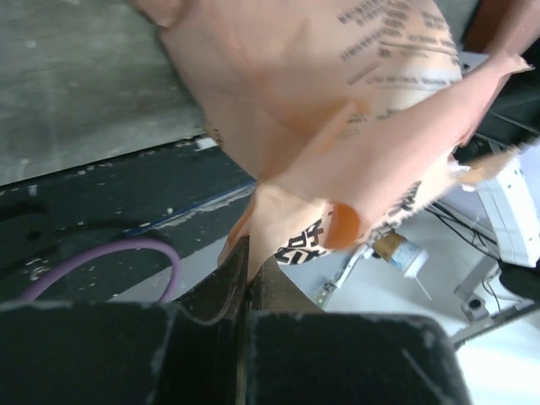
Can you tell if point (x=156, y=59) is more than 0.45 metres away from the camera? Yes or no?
No.
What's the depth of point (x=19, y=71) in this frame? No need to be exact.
0.14 metres.
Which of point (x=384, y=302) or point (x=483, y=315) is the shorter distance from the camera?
Point (x=483, y=315).
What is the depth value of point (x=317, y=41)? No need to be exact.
0.15 metres.
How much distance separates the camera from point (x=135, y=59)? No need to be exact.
0.17 metres.
